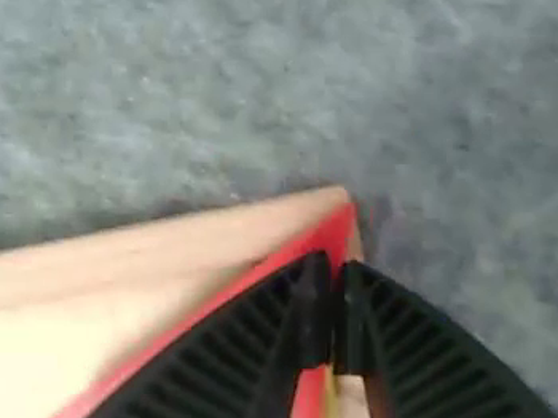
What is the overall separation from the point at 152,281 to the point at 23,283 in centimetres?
2.3

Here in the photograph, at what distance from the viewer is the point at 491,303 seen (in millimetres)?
138

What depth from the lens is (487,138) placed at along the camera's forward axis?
135 millimetres

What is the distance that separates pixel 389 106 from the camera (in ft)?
0.45

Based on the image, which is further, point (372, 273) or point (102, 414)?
point (372, 273)

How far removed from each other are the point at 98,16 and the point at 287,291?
0.217ft

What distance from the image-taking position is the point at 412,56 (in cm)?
13.5

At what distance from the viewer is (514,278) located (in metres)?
0.14

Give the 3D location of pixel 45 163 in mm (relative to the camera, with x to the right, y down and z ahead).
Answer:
(-44, -9, 147)

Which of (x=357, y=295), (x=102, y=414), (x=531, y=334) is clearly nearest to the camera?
(x=102, y=414)

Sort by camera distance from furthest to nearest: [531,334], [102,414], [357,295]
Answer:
[531,334] > [357,295] > [102,414]

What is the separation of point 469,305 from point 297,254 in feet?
0.12

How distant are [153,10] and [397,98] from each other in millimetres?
50

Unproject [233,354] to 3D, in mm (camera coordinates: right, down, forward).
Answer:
(-6, 20, 103)

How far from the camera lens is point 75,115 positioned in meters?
0.14

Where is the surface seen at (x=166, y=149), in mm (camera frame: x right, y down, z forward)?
(-21, -12, 143)

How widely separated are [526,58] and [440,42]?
0.02 meters

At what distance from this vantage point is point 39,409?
15.0cm

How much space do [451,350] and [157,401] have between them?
0.133 feet

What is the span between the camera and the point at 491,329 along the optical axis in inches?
5.47

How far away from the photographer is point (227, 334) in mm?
108

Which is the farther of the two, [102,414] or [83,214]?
[83,214]

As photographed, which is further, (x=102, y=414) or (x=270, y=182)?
(x=270, y=182)
